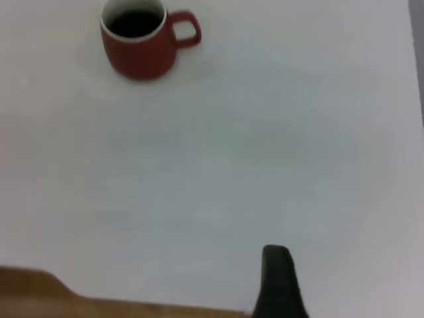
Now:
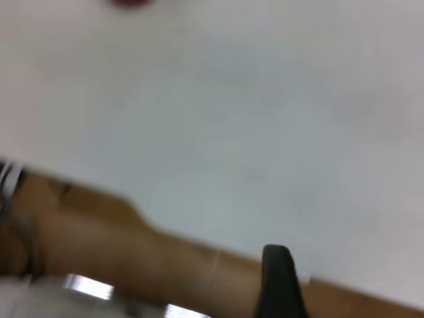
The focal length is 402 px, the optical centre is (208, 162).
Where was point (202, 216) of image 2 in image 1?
[129, 269]
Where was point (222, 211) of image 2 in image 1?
[149, 260]
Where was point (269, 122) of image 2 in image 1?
[182, 164]
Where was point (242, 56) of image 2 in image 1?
[146, 105]
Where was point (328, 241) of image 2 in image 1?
[255, 269]
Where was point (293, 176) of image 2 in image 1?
[212, 212]
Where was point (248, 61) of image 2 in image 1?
[153, 109]
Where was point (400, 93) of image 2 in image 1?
[295, 120]
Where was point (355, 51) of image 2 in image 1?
[249, 88]
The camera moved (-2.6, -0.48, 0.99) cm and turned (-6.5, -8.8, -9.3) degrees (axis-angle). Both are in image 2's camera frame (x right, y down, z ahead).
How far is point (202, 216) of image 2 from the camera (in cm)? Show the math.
In image 1: (129, 269)
Lens distortion: small
Without the rotation = (129, 269) rotated by (6.5, 8.8, 9.3) degrees = (181, 211)
Parallax in x = 181 - 202 = -21 px
Pixels from centre = 181 - 208 = -27 px
Depth = (focal length · move right - pixels from centre · move ahead) / parallax = (402 · (-2.6) - (-27) · 0.99) / (-21) = (-1045.2 - (-26.73)) / (-21) = -1018.47 / (-21) = 48.5 cm
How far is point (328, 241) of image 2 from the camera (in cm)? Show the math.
In image 1: (255, 269)
Lens distortion: small
Without the rotation = (255, 269) rotated by (6.5, 8.8, 9.3) degrees = (303, 235)
Parallax in x = 303 - 328 = -25 px
Pixels from centre = 303 - 208 = 95 px
Depth = (focal length · move right - pixels from centre · move ahead) / parallax = (402 · (-2.6) - 95 · 0.99) / (-25) = (-1045.2 - 94.05) / (-25) = -1139.25 / (-25) = 45.6 cm
